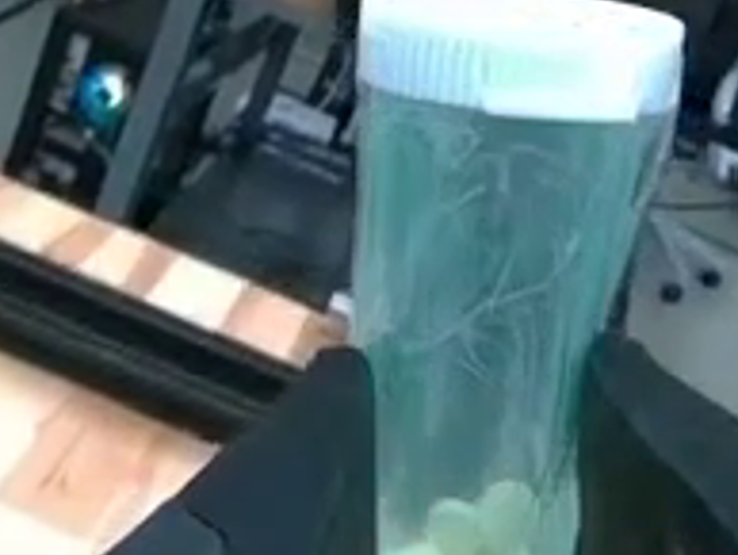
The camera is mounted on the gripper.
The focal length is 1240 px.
Of the point at x=277, y=158 and the point at x=353, y=514, the lower depth value goes to the point at x=353, y=514.
Seen from the camera, the point at x=238, y=197 lies at a depth of three hundred three centimetres.
Looking at the point at x=621, y=419 and the point at x=28, y=472, what sits nearer the lens is the point at x=621, y=419.
Relative to the camera, the point at x=640, y=472 sits at a depth of nine centimetres.
The point at x=89, y=112 appears at a camera distance of two hundred sixty-four centimetres.
